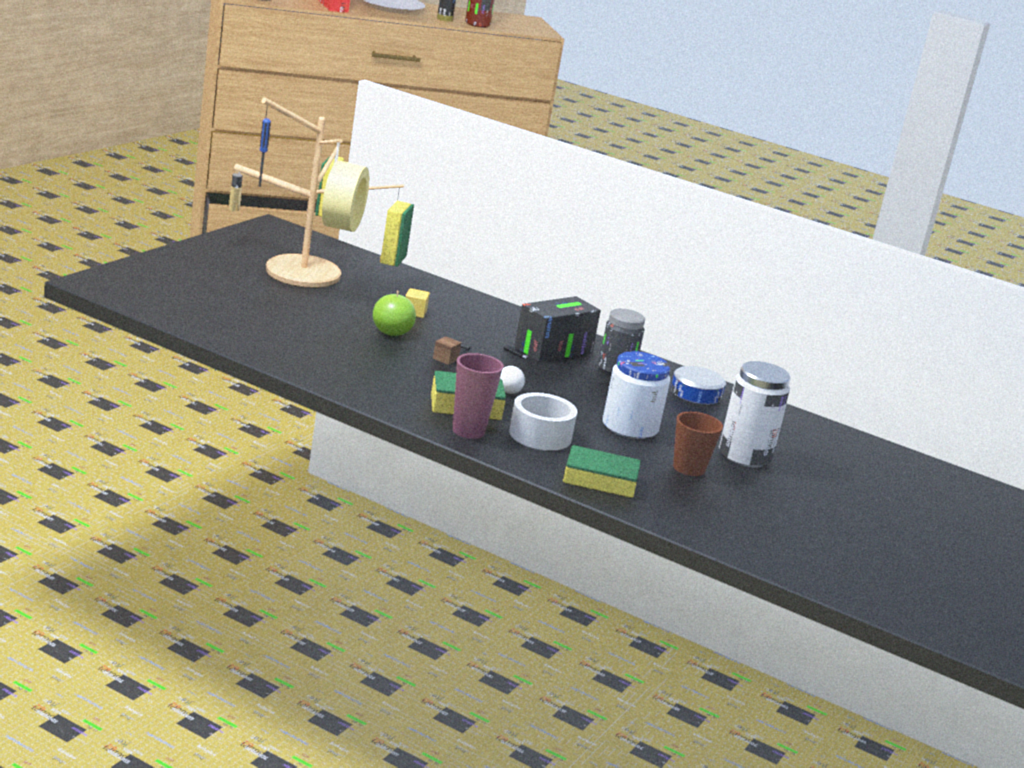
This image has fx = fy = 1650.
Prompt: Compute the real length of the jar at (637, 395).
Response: 0.13 m

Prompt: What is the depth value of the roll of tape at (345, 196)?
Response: 2.69 m

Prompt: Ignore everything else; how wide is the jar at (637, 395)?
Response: 0.09 m

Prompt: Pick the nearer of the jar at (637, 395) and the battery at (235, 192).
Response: The jar

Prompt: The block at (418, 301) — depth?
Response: 2.79 m

